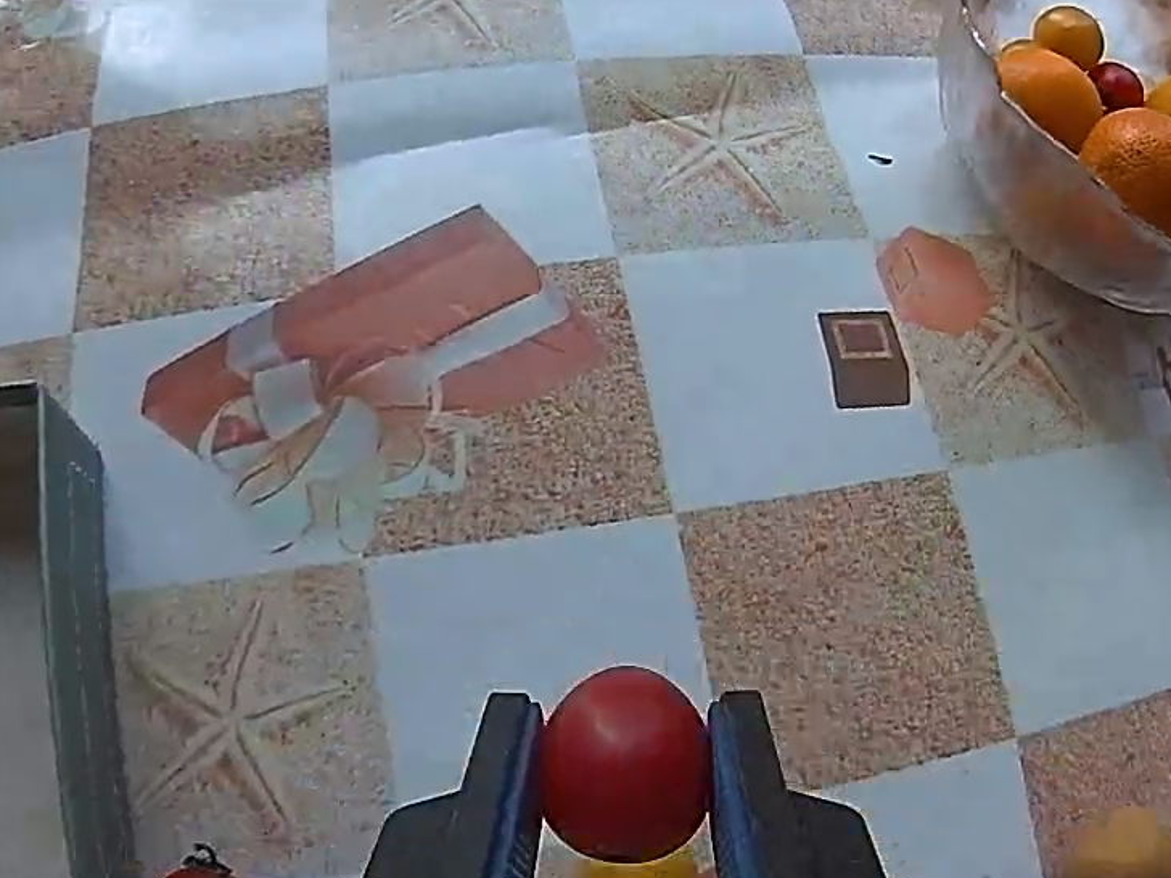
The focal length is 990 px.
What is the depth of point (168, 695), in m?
0.185
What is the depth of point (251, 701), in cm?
18.7
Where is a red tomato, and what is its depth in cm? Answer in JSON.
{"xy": [629, 779], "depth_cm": 10.4}
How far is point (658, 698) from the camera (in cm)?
11.2
